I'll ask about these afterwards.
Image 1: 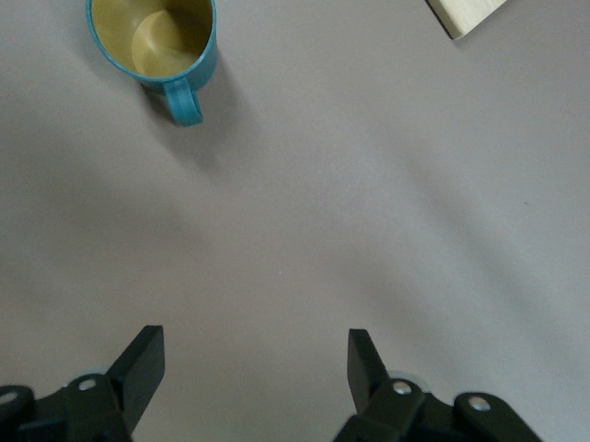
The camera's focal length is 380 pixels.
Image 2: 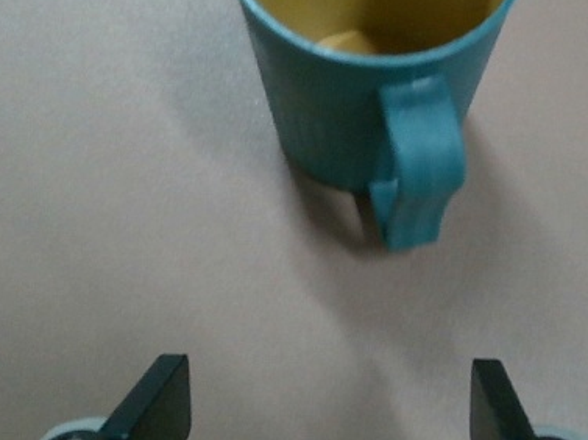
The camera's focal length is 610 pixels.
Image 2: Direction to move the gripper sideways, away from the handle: left.
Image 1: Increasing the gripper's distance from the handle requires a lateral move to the right.
